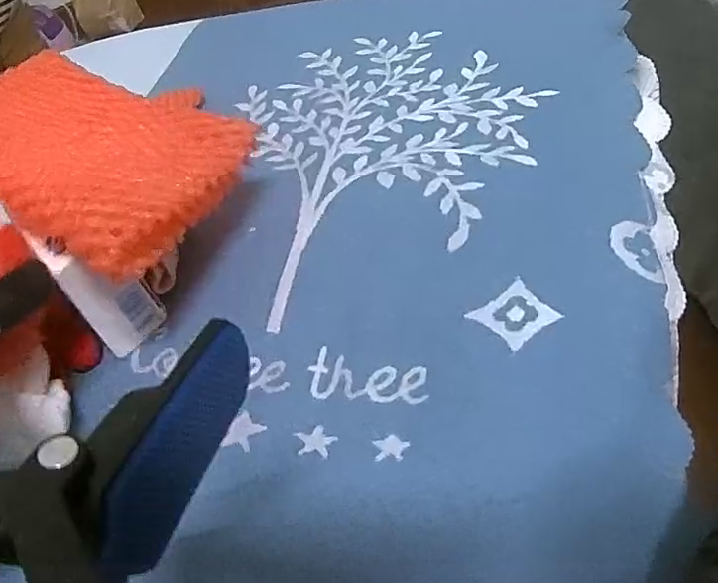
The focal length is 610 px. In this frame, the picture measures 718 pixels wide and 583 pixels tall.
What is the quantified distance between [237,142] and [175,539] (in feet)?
0.523

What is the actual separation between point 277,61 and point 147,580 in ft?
1.041

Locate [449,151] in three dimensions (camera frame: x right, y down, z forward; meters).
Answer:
(0.043, -0.067, 0.282)

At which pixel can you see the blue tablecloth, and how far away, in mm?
(453,513), 180 mm

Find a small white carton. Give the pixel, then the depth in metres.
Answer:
(116,294), 0.240 metres

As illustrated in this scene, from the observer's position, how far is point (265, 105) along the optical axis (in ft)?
1.150

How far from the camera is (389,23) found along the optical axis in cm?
37.7

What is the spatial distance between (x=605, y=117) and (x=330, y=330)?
169mm

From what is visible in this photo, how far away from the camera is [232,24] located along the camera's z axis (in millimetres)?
438

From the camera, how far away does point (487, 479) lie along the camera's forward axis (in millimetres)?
183

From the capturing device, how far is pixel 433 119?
0.303 m

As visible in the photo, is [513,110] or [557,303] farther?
[513,110]

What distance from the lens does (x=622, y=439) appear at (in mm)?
178

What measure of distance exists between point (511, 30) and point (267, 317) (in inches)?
9.15

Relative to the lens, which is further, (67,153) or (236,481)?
(67,153)

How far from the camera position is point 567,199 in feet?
0.800

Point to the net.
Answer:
[96, 166]

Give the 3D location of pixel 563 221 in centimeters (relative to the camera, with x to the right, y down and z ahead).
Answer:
(8.3, -2.8, 23.7)

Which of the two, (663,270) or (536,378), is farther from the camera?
(663,270)

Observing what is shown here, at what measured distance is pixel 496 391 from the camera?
0.660 feet
